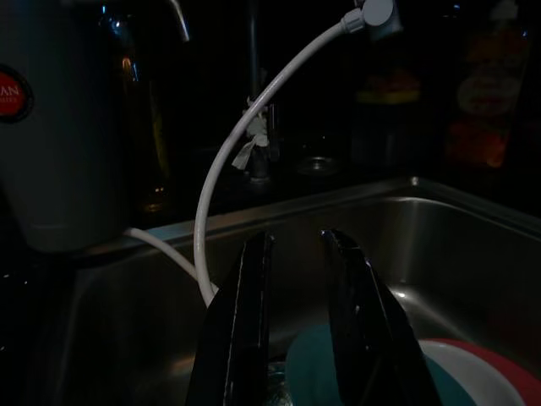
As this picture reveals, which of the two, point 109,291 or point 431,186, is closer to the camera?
point 109,291

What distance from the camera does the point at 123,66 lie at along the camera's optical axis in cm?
38.1

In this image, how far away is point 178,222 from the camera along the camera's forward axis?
1.467 feet

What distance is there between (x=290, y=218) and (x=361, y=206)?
0.120 metres

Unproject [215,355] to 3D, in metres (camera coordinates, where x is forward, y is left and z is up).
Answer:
(0.064, 0.011, -0.029)

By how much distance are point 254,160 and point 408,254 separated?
0.983 feet

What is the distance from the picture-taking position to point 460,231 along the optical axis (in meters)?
0.501

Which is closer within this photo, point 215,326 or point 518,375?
point 215,326

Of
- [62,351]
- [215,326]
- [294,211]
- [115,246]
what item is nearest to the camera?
[215,326]

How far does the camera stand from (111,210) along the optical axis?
37.5 cm

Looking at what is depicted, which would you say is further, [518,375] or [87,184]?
[518,375]

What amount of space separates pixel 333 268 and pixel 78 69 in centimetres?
32.5

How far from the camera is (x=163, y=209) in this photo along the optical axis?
45.7cm

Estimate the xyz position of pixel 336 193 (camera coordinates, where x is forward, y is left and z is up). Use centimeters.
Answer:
(53.2, -9.9, 1.2)

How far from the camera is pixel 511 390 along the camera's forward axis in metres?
0.388

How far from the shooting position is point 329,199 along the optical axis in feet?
1.719

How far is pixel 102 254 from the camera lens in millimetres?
405

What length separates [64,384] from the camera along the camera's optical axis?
10.08 inches

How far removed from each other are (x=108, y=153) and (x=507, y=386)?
52.4 cm

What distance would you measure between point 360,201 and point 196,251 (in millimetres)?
297

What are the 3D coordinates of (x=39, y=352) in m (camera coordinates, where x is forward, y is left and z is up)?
(0.253, 0.176, -0.114)

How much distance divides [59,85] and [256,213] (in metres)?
0.276

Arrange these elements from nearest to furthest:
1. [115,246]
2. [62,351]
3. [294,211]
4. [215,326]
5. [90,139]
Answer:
[215,326] < [62,351] < [90,139] < [115,246] < [294,211]
